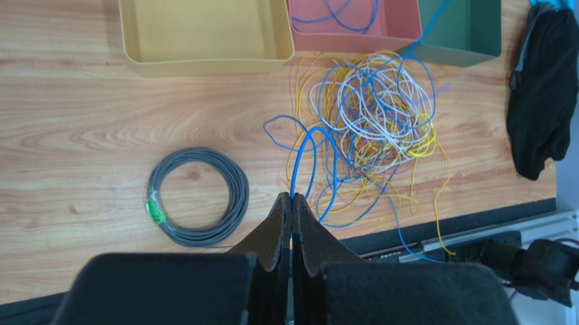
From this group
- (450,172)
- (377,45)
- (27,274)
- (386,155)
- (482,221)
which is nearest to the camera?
(27,274)

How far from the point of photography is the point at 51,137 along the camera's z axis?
0.31 metres

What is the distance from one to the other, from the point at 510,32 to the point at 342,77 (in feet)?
1.34

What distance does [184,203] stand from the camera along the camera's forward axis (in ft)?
1.19

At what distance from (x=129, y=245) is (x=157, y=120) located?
5.94 inches

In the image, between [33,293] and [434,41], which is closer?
[33,293]

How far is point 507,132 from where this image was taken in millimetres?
581

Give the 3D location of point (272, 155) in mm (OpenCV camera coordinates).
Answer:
(-29, -14, 404)

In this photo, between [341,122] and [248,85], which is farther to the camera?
[341,122]

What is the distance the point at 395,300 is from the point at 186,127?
1.206ft

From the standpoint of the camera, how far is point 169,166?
34.9 cm

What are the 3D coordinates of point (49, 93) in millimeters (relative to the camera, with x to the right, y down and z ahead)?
(-262, -77, 312)

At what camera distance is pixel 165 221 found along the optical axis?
0.35 meters

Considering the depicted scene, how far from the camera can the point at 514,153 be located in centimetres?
58.4

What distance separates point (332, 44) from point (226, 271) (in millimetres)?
417

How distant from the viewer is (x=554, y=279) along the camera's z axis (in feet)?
1.36

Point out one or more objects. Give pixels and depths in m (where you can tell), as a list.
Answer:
- blue cable (302, 146)
- green tag (157, 211): 0.341 m

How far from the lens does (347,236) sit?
44.9 cm
